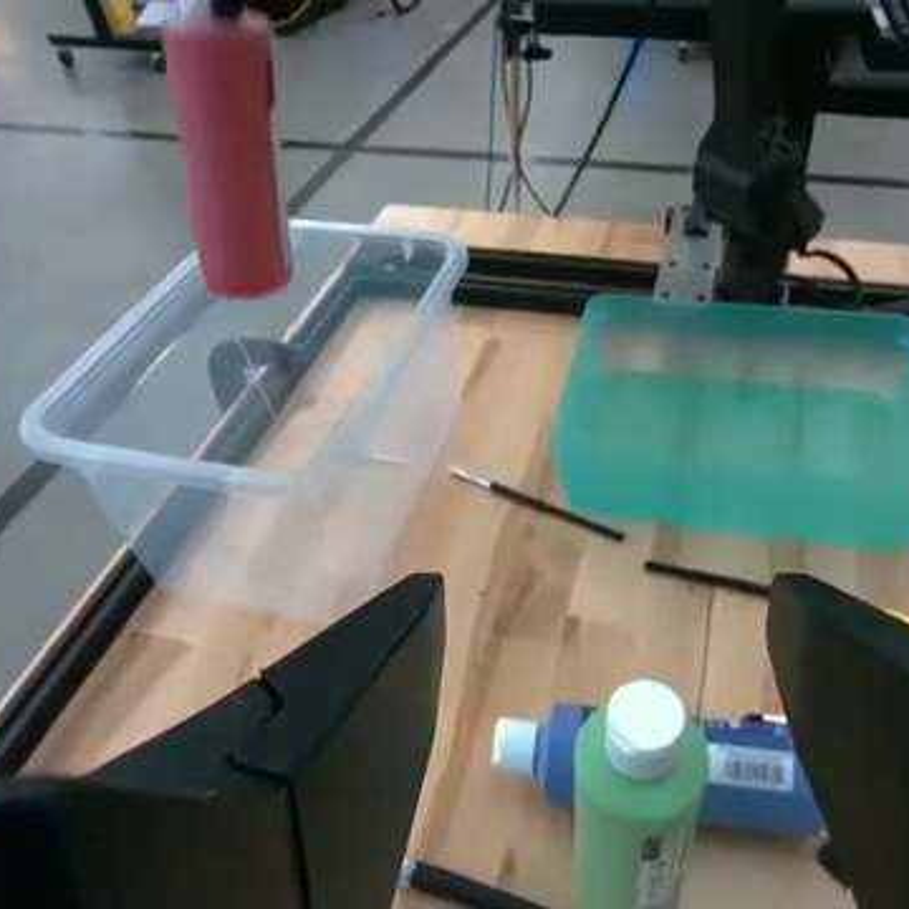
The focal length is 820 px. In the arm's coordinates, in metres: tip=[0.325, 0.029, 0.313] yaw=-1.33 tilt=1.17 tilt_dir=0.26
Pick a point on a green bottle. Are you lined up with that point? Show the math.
Green bottle: pixel (640, 743)
Spot straight below the gripper: below the image
Gap right in the image ≈ 0.016 m
Gap up in the image ≈ 0.069 m
Image right, in the arm's axes = (cos(yaw), sin(yaw)) = (cos(-1.33), sin(-1.33)) = (0.238, -0.971)
Image up, in the arm's axes = (-sin(yaw), cos(yaw)) = (0.971, 0.238)
Move = gap right × image right + gap up × image up = 0.016 × (0.238, -0.971) + 0.069 × (0.971, 0.238) = (0.071, 0.001) m
New position = tip + move = (0.325, 0.029) + (0.071, 0.001) = (0.396, 0.030) m
Distance to move = √(0.071² + 0.001²) = 0.071 m
Lined up (within 0.02 m)? 0.071 ≥ 0.02, so no
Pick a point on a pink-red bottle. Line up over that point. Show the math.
Pink-red bottle: pixel (218, 41)
Spot straight below the gripper: below the image
Gap right in the image ≈ -0.155 m
Gap up in the image ≈ 0.329 m
Image right, in the arm's axes = (cos(yaw), sin(yaw)) = (cos(-1.33), sin(-1.33)) = (0.238, -0.971)
Image up, in the arm's axes = (-sin(yaw), cos(yaw)) = (0.971, 0.238)
Move = gap right × image right + gap up × image up = -0.155 × (0.238, -0.971) + 0.329 × (0.971, 0.238) = (0.283, 0.229) m
New position = tip + move = (0.325, 0.029) + (0.283, 0.229) = (0.608, 0.258) m
Distance to move = √(0.283² + 0.229²) = 0.364 m
Already lined up (within 0.02 m)? 0.364 ≥ 0.02, so no
